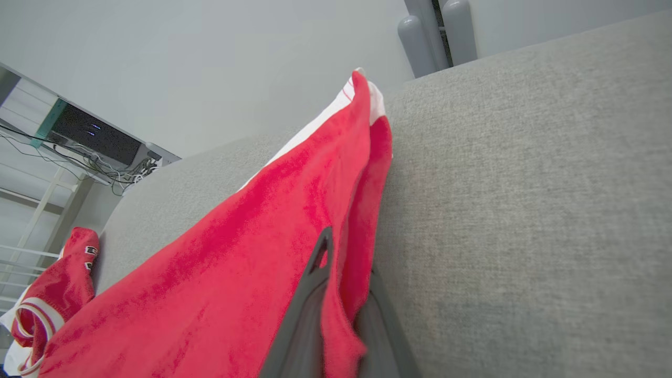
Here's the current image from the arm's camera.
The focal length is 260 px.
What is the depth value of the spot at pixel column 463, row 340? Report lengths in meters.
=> It's roughly 0.11 m from the lens.
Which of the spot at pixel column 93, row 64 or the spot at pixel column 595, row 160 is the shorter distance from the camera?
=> The closer one is the spot at pixel column 595, row 160.
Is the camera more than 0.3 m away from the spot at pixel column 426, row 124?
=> no
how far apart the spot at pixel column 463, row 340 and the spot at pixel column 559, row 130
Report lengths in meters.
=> Estimated: 0.12 m.
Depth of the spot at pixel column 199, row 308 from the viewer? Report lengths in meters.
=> That's 0.16 m.
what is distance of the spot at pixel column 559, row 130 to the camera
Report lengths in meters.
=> Looks like 0.14 m.
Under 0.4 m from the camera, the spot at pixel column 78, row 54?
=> no
